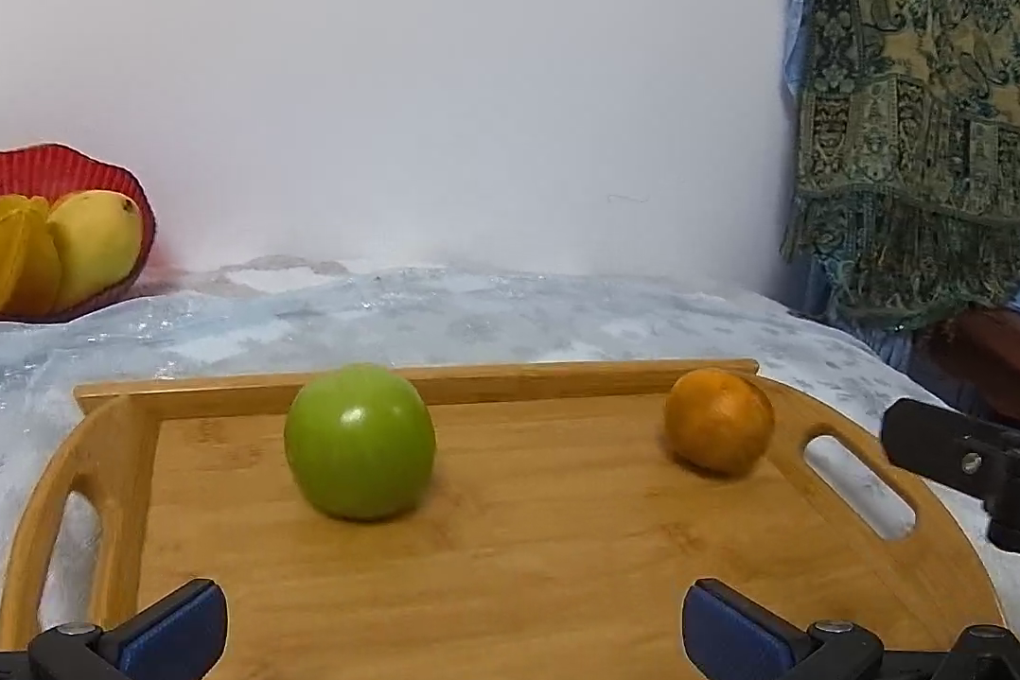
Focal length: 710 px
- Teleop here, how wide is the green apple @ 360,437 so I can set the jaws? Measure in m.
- 0.057 m
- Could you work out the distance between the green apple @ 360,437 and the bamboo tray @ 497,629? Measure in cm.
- 8.4 cm
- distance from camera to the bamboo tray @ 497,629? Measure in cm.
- 23.5 cm
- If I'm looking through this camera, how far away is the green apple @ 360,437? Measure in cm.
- 25.5 cm
